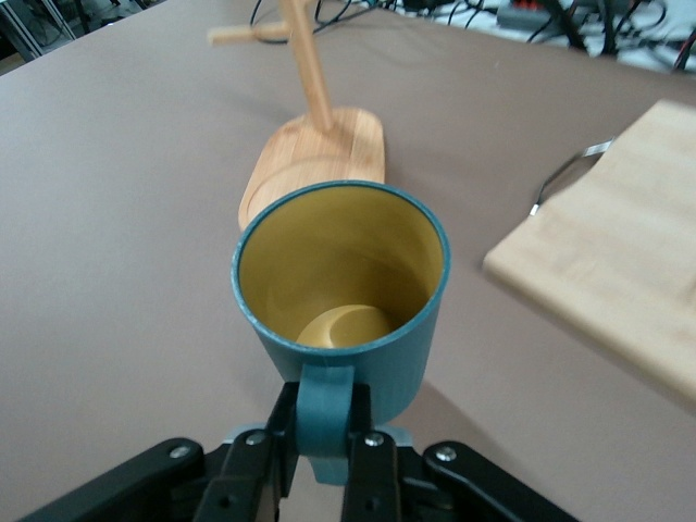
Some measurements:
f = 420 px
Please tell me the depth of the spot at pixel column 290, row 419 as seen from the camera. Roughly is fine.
14 cm
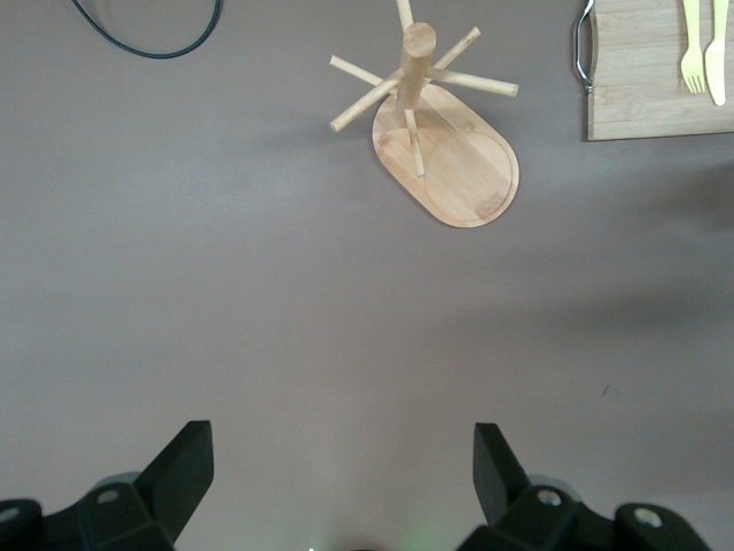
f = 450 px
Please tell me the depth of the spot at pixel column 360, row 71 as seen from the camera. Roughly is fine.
46 cm
